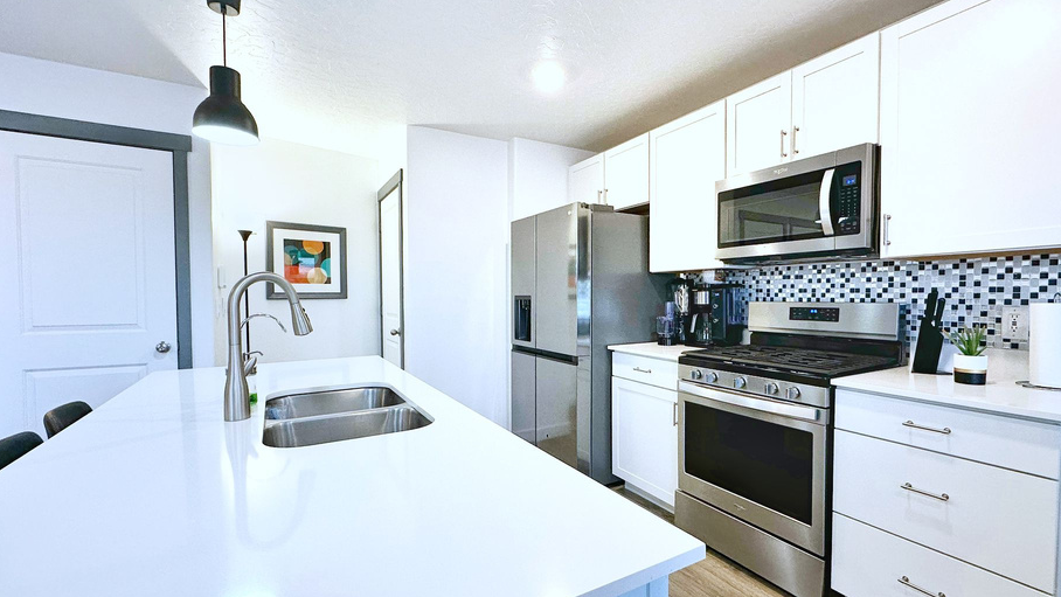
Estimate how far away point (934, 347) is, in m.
1.935
